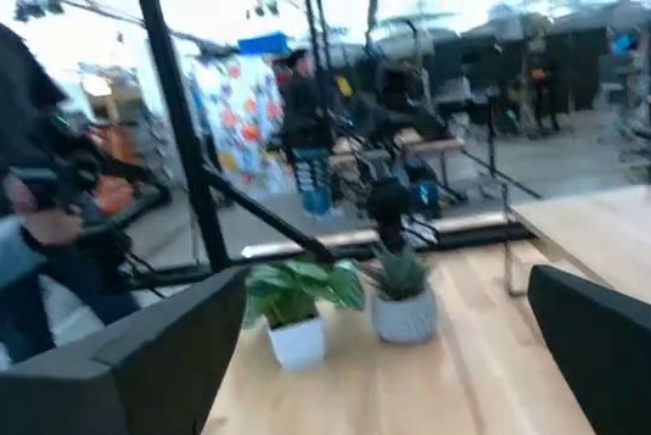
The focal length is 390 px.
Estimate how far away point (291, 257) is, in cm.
89.1
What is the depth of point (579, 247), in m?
0.413
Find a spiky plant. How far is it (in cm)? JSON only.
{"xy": [399, 278], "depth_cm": 53.2}
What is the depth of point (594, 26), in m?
3.712
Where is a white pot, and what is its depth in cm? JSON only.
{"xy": [297, 339], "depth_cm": 49.4}
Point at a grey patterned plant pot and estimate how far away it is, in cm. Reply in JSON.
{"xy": [404, 321], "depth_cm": 50.8}
